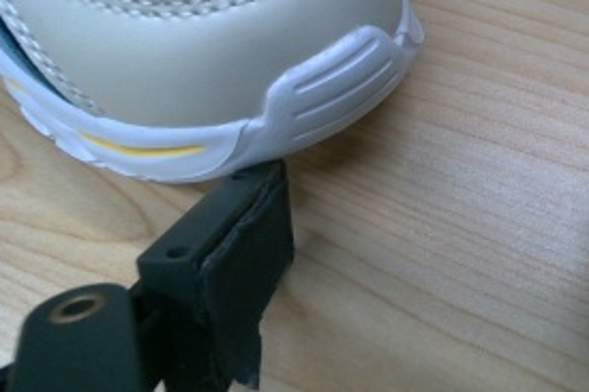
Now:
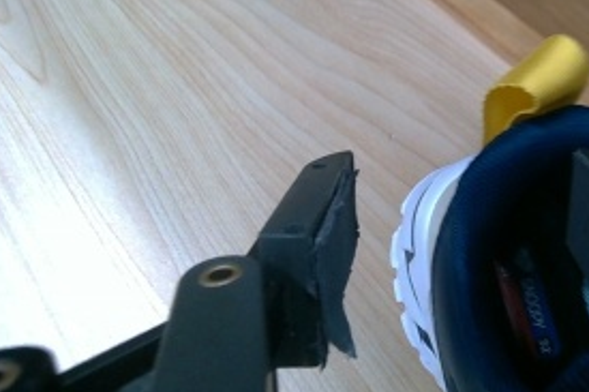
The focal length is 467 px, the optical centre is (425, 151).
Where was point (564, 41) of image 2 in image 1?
out of view
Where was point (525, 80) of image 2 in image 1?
out of view
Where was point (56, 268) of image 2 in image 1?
out of view
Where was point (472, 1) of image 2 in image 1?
out of view
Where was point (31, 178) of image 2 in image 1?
out of view
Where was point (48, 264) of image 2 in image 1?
out of view
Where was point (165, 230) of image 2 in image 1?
out of view
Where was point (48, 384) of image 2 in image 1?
on the gripper
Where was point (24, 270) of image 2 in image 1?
out of view
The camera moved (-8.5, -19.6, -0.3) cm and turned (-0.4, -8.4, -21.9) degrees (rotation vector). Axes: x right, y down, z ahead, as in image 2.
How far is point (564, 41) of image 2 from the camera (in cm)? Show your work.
Match in image 1: out of view, so can't triangulate
Depth ≈ 10.9 cm
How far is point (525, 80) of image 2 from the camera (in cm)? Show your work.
Match in image 1: out of view, so can't triangulate
Depth ≈ 10.5 cm
